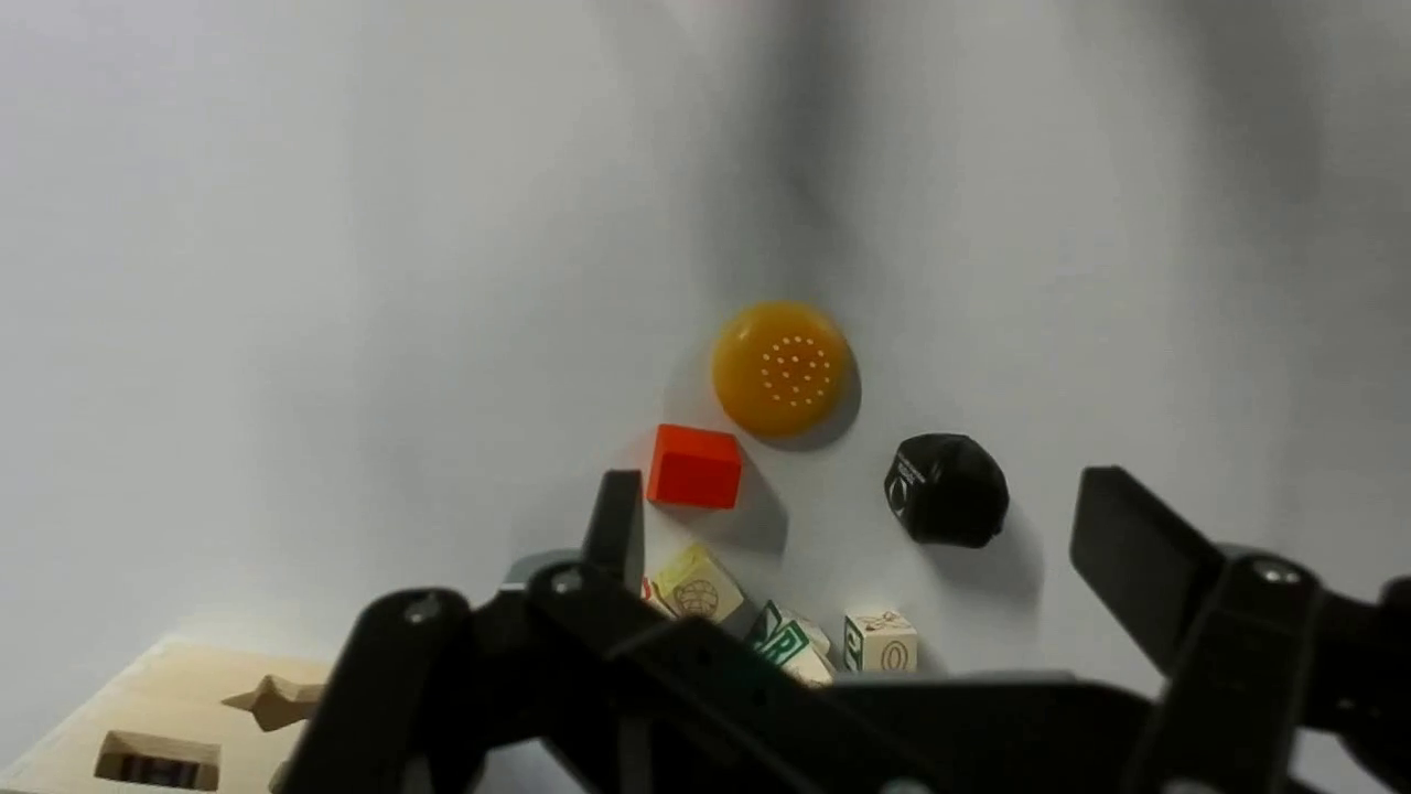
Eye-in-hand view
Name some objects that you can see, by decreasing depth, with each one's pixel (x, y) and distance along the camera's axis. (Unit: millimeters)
1. wooden letter block: [772, 618]; 423 mm
2. wooden letter block: [881, 642]; 418 mm
3. orange round object: [779, 368]; 395 mm
4. black polyhedral object: [943, 489]; 386 mm
5. red cube: [691, 467]; 380 mm
6. wooden letter block: [183, 716]; 335 mm

